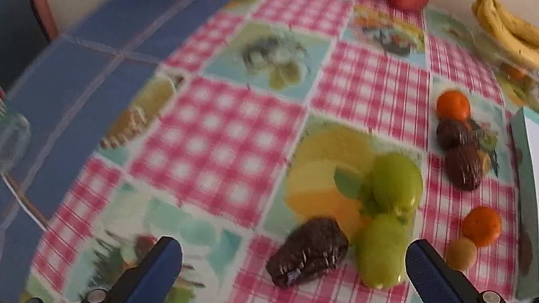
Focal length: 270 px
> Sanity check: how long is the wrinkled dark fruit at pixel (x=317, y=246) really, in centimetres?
approx. 5.4 cm
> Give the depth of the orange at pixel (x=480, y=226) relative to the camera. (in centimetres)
approx. 17.4 cm
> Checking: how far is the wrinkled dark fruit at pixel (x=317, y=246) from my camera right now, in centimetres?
approx. 15.9 cm
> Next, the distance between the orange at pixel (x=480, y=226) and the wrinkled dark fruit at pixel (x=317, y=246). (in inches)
approx. 5.4 in
